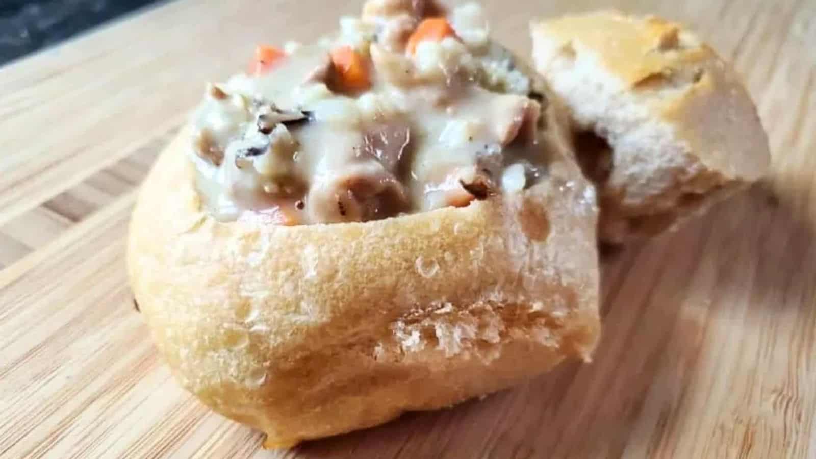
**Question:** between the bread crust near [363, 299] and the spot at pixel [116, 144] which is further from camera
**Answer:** the spot at pixel [116, 144]

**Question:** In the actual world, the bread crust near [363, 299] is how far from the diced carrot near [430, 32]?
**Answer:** 7.7 cm

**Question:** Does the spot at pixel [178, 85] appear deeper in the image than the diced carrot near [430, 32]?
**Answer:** yes

